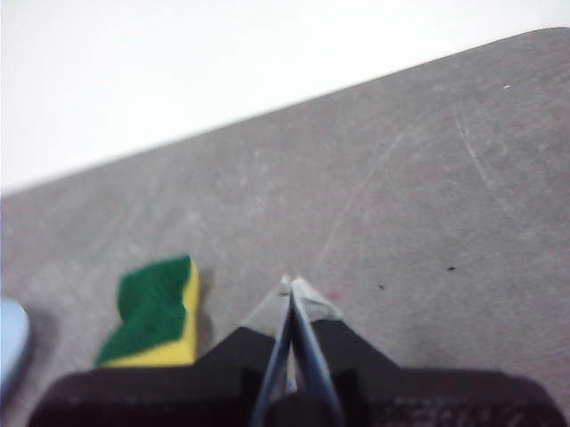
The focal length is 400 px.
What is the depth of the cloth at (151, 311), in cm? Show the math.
True size ~ 6.3 cm
Edge pixels: (118, 310), (197, 314)
Apparent size = sqrt((197 - 118)**2 + (314 - 310)**2) = 79 px
Depth = focal length * true size / apparent size = 400 * 6.3 / 79 = 31.9 cm
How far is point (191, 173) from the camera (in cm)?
61.6
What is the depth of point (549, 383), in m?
0.212
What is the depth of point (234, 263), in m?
0.387
